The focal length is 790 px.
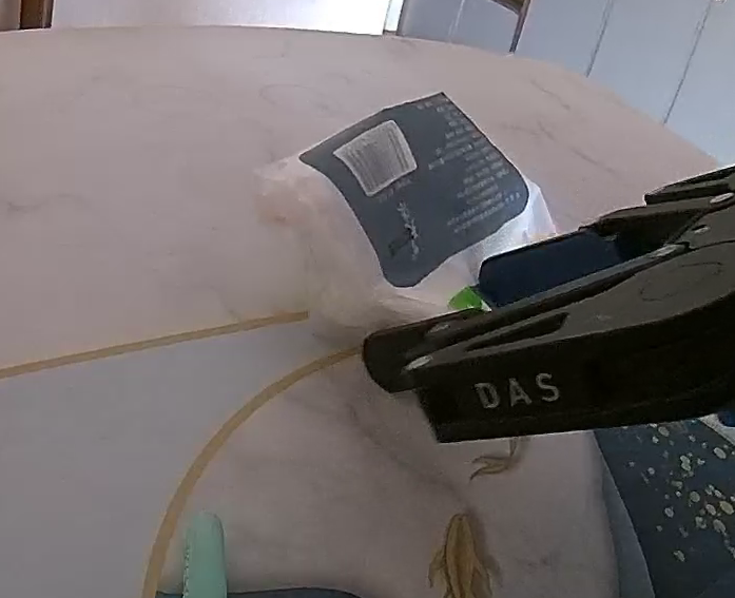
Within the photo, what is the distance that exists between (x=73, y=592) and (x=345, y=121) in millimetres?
312

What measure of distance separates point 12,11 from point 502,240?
0.926 meters

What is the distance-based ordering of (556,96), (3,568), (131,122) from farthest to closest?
1. (556,96)
2. (131,122)
3. (3,568)

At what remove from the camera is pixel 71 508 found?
0.589 ft

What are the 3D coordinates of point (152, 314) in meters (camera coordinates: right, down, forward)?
(-0.069, 0.004, 0.249)

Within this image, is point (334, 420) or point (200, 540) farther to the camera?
point (334, 420)

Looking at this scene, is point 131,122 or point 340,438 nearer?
point 340,438

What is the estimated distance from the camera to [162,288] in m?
0.261

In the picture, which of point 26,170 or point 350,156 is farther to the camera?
point 26,170

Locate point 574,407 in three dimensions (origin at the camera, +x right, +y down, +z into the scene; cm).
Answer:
(4.0, 1.9, 14.8)

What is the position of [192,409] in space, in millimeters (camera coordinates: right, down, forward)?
(-50, 31, 219)

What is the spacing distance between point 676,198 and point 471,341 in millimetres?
102

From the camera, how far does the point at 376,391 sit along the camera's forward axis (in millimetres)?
247

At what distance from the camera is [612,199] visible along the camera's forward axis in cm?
44.2

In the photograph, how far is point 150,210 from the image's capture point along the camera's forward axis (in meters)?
0.300

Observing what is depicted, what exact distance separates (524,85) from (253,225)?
342mm

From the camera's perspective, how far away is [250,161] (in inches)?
13.97

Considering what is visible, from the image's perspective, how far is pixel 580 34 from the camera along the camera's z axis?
2.450 metres

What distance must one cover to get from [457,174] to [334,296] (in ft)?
0.224

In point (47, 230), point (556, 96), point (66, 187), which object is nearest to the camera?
point (47, 230)

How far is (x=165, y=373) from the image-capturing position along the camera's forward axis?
0.747ft

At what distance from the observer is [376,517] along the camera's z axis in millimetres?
206

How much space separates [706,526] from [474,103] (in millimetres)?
334
